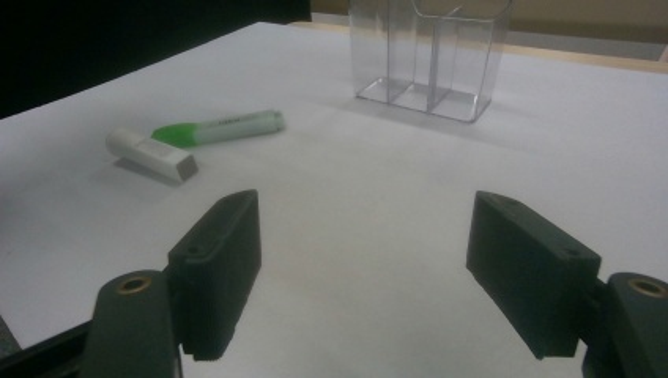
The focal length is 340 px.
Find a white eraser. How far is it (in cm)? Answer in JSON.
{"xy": [166, 159], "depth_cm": 26.5}
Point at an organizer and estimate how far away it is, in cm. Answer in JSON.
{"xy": [426, 43], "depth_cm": 28.2}
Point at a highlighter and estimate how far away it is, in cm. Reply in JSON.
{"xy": [263, 122], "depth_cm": 31.4}
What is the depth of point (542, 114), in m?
0.306
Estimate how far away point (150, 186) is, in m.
0.274
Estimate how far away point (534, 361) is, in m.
0.151
